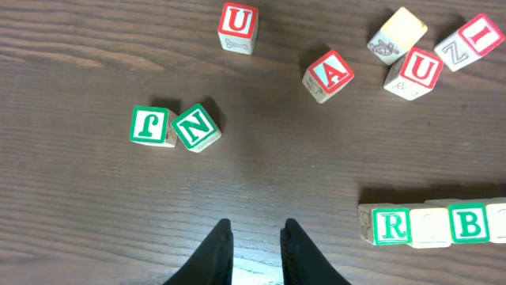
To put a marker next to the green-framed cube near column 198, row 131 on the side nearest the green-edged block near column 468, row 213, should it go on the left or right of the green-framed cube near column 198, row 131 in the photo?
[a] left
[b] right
b
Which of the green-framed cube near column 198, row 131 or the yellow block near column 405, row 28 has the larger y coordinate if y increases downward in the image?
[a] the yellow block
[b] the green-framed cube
b
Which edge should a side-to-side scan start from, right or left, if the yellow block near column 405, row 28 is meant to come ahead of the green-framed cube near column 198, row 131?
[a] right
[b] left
a
